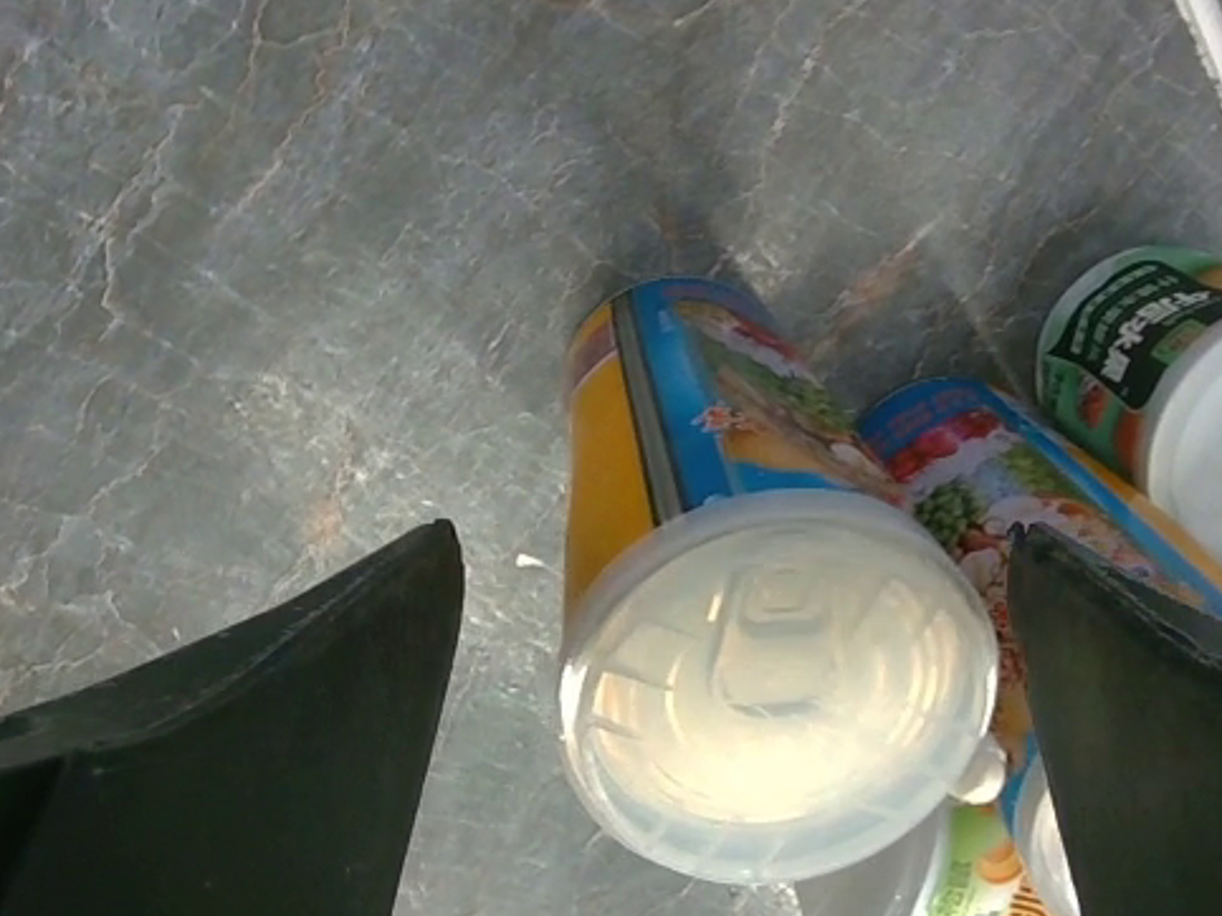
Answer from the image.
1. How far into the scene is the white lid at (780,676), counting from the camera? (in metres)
Close to 0.144 m.
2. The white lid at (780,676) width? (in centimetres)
About 6.4 cm, judging by the image.
